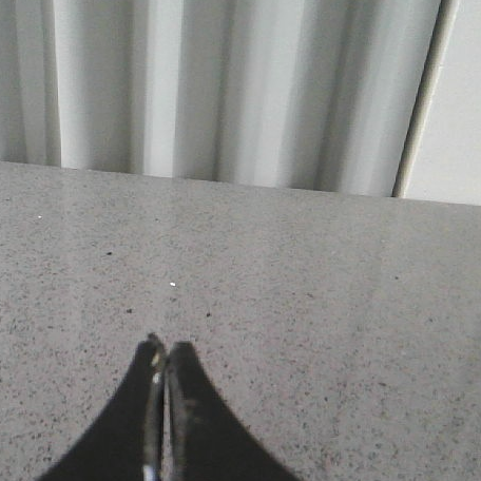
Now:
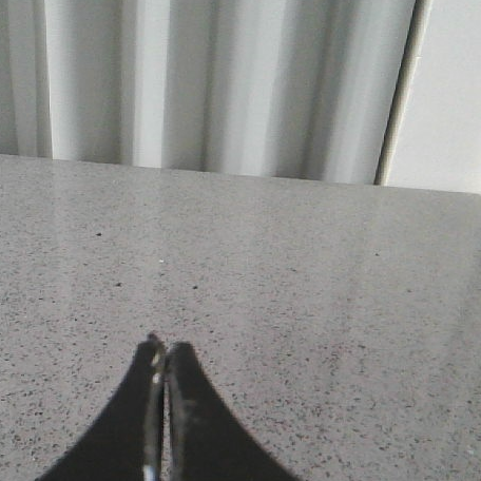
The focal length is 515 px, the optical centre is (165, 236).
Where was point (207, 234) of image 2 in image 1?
[220, 253]
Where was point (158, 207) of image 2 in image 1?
[170, 222]
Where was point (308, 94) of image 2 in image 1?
[325, 103]
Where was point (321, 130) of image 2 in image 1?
[337, 140]
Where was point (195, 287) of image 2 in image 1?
[208, 314]
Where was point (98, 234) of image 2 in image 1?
[108, 253]
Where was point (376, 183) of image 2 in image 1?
[394, 195]
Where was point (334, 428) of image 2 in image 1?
[355, 480]
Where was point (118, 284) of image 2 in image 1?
[129, 310]
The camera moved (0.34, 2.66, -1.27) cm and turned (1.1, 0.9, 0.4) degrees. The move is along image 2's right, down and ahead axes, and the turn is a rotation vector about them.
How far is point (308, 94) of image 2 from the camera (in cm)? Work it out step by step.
Match in image 1: (325, 103)
Lens distortion: small
Without the rotation = (325, 103) rotated by (-1.1, -0.9, -0.4) degrees = (315, 113)
Shift in y = 113 - 94 = 19 px
Pixels from centre = 113 - 236 = -123 px
Depth = (focal length * move down - pixels from centre * move ahead) / shift = (515 * 2.66 - (-123) * (-1.27)) / 19 = (1369.9 - 156.21) / 19 = 1213.69 / 19 = 63.9 cm
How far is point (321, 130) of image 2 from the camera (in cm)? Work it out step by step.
Match in image 1: (337, 140)
Lens distortion: small
Without the rotation = (337, 140) rotated by (-1.1, -0.9, -0.4) degrees = (327, 149)
Shift in y = 149 - 130 = 19 px
Pixels from centre = 149 - 236 = -87 px
Depth = (focal length * move down - pixels from centre * move ahead) / shift = (515 * 2.66 - (-87) * (-1.27)) / 19 = (1369.9 - 110.49) / 19 = 1259.41 / 19 = 66.3 cm
